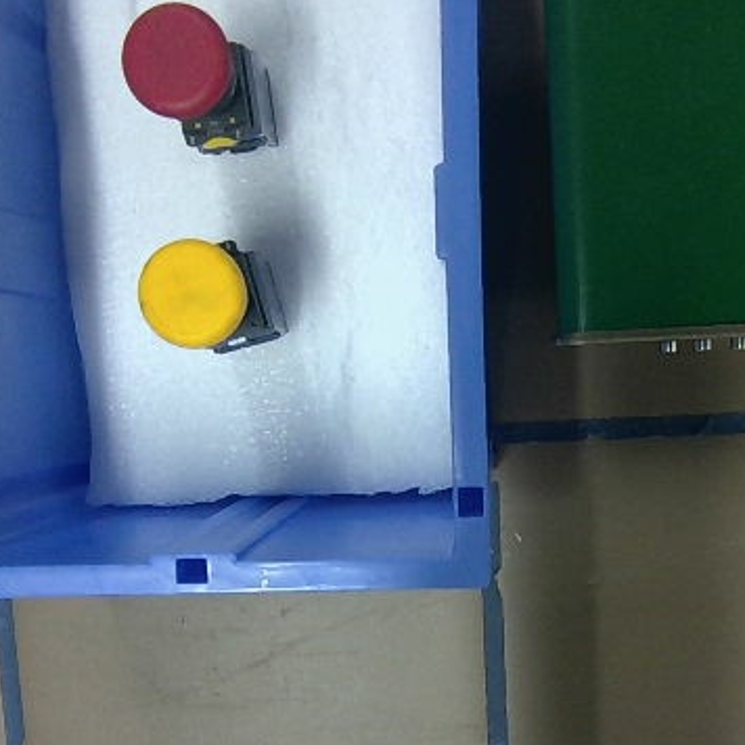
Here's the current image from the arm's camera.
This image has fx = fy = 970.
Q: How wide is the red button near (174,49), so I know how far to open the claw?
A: approximately 38 mm
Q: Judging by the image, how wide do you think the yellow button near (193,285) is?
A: approximately 39 mm
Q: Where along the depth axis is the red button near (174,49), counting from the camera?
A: approximately 335 mm
